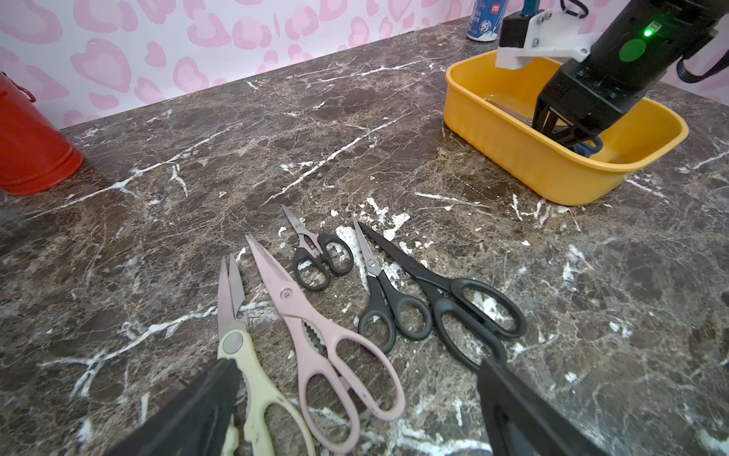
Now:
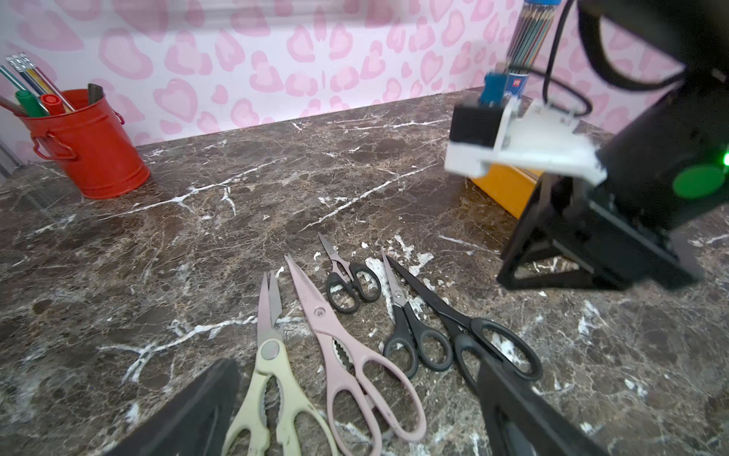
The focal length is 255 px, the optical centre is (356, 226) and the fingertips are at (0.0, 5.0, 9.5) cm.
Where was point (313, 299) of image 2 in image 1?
[278, 280]
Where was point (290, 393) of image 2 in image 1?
[257, 386]
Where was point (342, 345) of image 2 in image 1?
[313, 327]
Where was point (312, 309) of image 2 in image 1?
[278, 291]
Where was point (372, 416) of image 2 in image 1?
[348, 398]
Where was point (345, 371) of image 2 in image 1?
[318, 354]
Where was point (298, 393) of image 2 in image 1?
[266, 384]
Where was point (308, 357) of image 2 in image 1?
[277, 343]
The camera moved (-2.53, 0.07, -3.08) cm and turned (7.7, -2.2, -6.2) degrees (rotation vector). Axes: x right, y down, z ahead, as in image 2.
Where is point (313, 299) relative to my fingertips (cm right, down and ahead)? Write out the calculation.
Same point in image 1: (278, 280)
Lens distortion: small
With the camera's turn undone = (278, 280) rotated by (-7.7, 2.2, 6.2) degrees = (279, 308)
Shift in x = 279 − 313 = -34 px
Pixels from centre = 279 − 356 = -77 px
Depth = (focal length × move right − pixels from centre × move ahead) / shift = (255 × (-2.53) − (-77) × (-3.08)) / (-34) = (-645.15 − 237.16) / (-34) = -882.31 / (-34) = 26.0 cm
Right of the camera ≈ -4.4 cm
Down from the camera ≈ 6.9 cm
Offset = (right, down, depth) − fingertips = (-4.4, 6.9, 26.0) − (0.0, 5.0, 9.5) = (-4.4, 1.9, 16.5) cm
Between the fingers? no
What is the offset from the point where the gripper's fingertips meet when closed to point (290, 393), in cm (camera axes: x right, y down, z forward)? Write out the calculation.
Same point in image 1: (257, 386)
Lens distortion: small
With the camera's turn undone = (257, 386) rotated by (-7.7, 2.2, 6.2) degrees = (239, 423)
Shift in x = 239 − 290 = -51 px
Pixels from centre = 239 − 356 = -117 px
Depth = (focal length × move right − pixels from centre × move ahead) / shift = (255 × (-2.53) − (-117) × (-3.08)) / (-51) = (-645.15 − 360.36) / (-51) = -1005.51 / (-51) = 19.7 cm
Right of the camera ≈ -5.1 cm
Down from the camera ≈ 12.1 cm
Offset = (right, down, depth) − fingertips = (-5.1, 12.1, 19.7) − (0.0, 5.0, 9.5) = (-5.1, 7.1, 10.2) cm
Between the fingers? no
